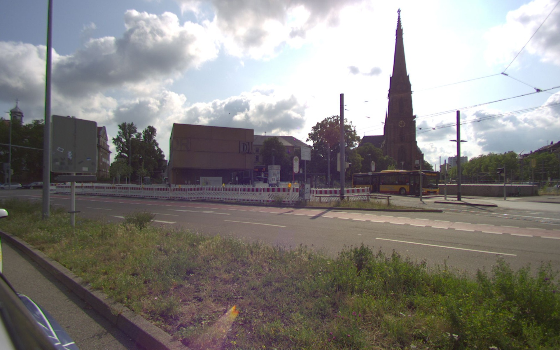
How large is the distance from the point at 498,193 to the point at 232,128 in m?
30.9

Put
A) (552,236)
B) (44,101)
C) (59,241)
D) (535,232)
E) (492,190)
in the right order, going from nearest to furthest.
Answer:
(59,241)
(552,236)
(535,232)
(44,101)
(492,190)

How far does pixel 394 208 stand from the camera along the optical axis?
51.8 ft

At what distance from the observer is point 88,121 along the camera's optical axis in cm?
906

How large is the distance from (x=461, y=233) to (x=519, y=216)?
7.78 metres

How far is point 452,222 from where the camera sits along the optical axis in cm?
1097

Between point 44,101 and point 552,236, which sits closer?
point 552,236

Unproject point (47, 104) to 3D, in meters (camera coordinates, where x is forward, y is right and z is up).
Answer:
(10.05, -7.88, 2.33)

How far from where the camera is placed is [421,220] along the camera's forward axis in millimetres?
11268

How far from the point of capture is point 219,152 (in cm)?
3314

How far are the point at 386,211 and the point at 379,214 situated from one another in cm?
150

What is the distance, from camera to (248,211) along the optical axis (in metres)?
15.1

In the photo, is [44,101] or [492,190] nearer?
[44,101]

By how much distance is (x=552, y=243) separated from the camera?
7.28 metres

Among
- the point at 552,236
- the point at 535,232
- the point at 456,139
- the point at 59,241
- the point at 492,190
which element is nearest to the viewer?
the point at 59,241

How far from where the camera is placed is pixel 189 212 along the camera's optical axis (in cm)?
1474

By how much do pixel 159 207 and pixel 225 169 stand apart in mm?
15623

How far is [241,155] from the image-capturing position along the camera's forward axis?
34114 millimetres

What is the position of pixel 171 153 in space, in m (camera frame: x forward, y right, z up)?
(35.26, -12.65, 2.42)

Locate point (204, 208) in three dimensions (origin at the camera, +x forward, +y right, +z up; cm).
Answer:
(1709, -421, -196)

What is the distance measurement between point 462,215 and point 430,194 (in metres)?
17.7

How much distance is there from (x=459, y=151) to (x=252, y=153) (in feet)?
68.1

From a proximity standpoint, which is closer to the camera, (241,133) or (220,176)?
(241,133)
